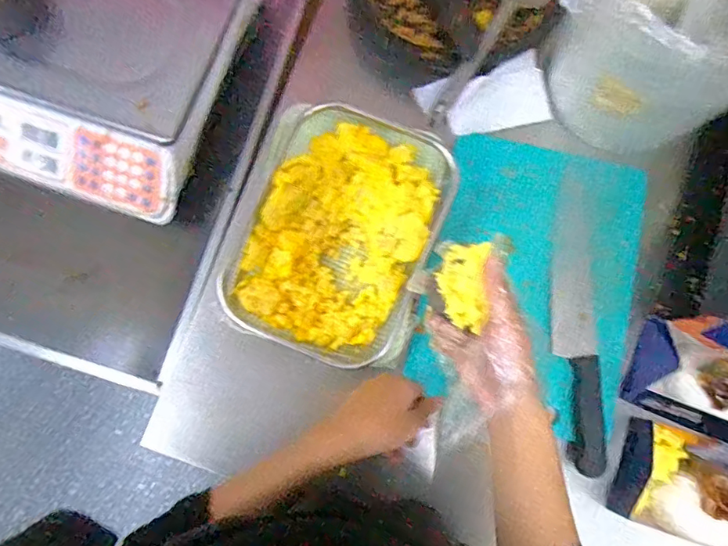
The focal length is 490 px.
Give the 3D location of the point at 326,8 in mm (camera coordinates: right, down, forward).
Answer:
(-52, -364, 680)

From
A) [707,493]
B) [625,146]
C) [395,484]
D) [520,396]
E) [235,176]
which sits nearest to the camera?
[520,396]

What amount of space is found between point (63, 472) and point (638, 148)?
79.3 cm

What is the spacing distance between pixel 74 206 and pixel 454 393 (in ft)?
1.750

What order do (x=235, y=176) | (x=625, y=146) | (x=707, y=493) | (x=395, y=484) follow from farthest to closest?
(x=235, y=176)
(x=625, y=146)
(x=707, y=493)
(x=395, y=484)

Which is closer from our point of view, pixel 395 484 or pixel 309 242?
pixel 395 484

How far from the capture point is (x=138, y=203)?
2.027 feet

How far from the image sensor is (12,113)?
63.1 cm

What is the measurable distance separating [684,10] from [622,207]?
24.0 cm

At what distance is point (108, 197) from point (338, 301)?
32.6 cm

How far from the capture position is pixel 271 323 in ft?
1.876

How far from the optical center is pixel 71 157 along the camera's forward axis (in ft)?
2.044

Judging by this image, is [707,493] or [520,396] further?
[707,493]

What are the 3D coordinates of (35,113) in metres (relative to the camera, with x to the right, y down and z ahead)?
(-0.430, -0.209, 0.646)

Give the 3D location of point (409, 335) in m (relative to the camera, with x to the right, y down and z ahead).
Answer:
(0.054, 0.074, 0.586)

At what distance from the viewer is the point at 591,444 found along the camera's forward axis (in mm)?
558

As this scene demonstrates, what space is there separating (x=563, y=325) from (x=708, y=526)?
0.245 m

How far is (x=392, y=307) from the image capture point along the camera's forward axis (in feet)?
1.876

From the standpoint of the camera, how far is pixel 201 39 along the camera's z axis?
0.599 meters

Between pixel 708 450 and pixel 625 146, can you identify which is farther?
pixel 625 146

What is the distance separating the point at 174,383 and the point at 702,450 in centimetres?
60.2

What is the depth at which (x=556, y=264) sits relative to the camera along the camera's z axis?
0.607 metres

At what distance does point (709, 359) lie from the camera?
1.748 feet
